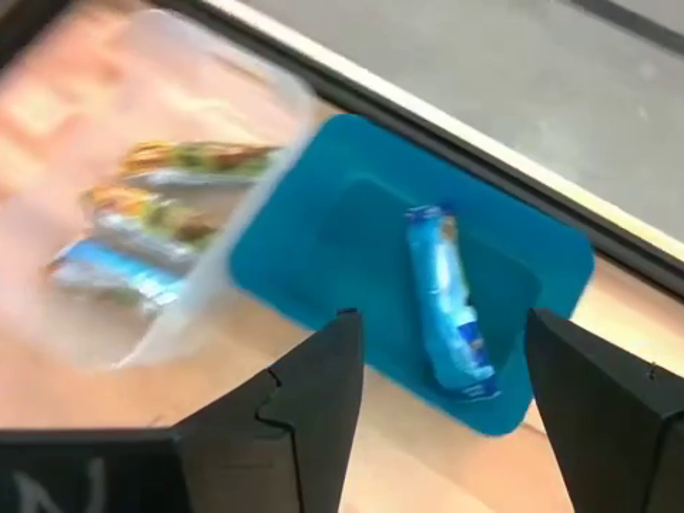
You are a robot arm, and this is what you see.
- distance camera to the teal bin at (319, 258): 13.1 in
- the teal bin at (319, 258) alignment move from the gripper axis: Left 3.0 in / down 2.5 in
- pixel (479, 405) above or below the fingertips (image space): Below
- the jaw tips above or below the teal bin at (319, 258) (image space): Below
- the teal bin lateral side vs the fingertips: Left
